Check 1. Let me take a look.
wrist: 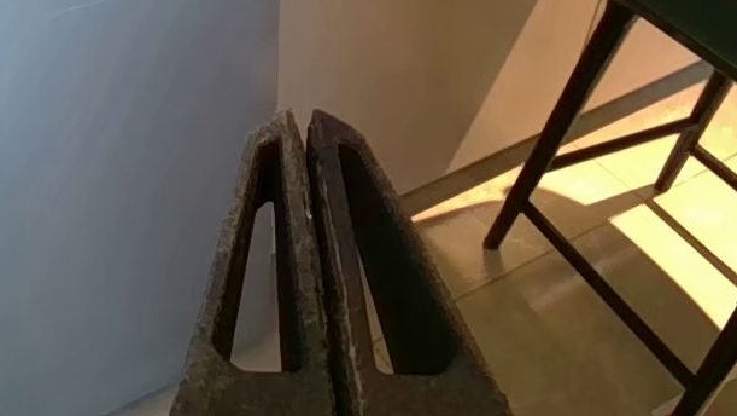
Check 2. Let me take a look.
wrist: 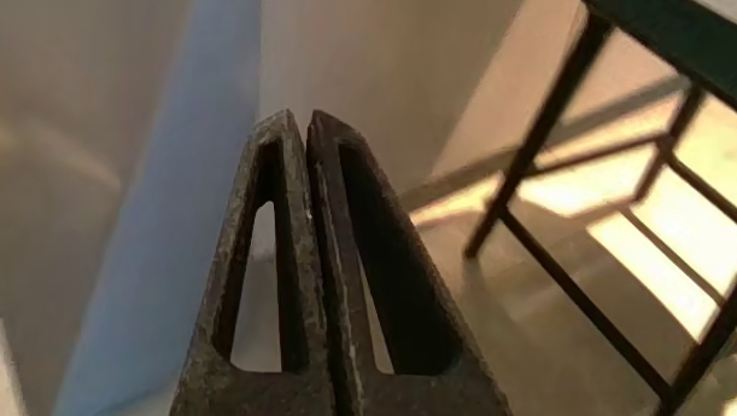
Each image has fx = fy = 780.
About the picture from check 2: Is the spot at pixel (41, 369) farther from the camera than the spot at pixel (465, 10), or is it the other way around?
The spot at pixel (465, 10).
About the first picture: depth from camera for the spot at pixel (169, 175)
Approximately 834 mm.
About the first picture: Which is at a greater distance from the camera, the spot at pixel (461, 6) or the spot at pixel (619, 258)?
The spot at pixel (619, 258).
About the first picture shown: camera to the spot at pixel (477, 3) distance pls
Approximately 1111 mm.
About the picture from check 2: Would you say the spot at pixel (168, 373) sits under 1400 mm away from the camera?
Yes.
